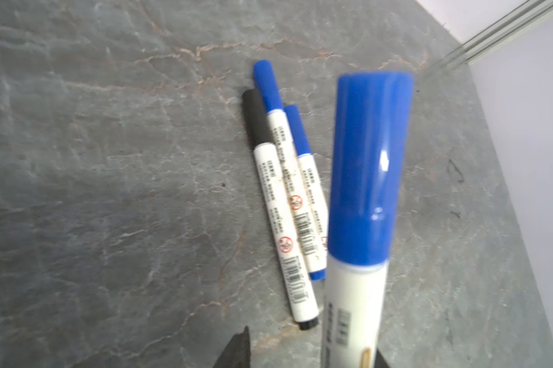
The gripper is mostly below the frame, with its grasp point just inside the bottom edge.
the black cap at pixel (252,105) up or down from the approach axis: up
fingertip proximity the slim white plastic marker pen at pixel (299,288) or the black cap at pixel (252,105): slim white plastic marker pen
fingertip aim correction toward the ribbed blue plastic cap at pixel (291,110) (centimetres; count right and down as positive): 0.0, -5.9
